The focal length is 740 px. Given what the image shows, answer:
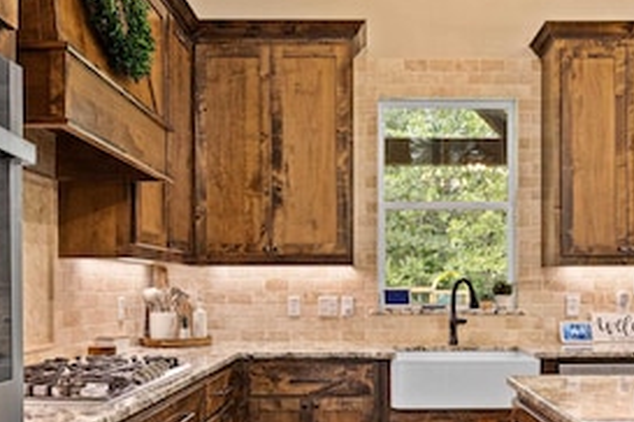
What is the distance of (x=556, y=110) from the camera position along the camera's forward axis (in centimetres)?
414

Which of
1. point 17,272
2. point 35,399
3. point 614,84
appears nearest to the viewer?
point 17,272

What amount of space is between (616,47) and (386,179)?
1.49 meters

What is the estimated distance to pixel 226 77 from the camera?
13.9ft

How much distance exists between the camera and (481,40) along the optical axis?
4543 mm

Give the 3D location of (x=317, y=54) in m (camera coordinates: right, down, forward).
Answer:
(0.02, -0.84, 4.21)

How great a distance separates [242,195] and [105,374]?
6.45 ft

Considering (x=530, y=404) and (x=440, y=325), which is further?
(x=440, y=325)

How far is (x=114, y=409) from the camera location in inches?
74.3

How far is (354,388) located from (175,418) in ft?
4.60

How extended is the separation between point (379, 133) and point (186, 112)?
1.15m

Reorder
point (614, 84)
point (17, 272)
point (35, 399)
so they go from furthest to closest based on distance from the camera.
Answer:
point (614, 84) > point (35, 399) > point (17, 272)

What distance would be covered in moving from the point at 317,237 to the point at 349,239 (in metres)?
0.18

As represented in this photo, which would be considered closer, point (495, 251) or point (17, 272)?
point (17, 272)

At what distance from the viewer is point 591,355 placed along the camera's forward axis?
3.64 m

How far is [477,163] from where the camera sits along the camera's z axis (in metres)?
4.55

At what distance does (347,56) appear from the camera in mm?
4206

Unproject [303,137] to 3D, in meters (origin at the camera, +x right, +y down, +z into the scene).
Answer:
(-0.06, -0.39, 4.17)

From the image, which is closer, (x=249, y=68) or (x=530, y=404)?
(x=530, y=404)

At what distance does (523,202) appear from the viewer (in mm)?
4413

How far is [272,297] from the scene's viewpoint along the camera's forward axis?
14.6 feet

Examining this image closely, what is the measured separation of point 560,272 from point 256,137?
1.95m

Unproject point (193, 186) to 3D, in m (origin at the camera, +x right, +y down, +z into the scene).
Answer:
(-0.66, -0.12, 4.18)
